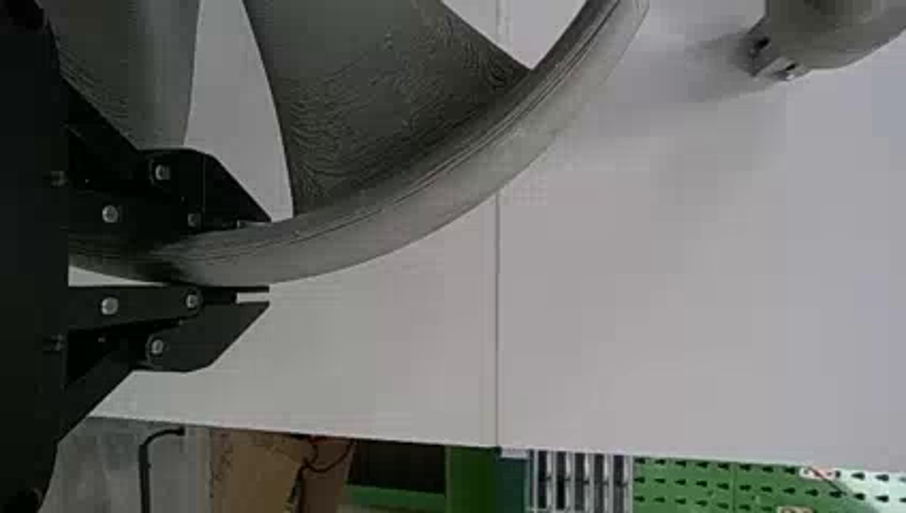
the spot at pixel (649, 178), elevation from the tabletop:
0.000 m
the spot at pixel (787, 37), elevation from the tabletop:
0.069 m
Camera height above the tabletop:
0.355 m
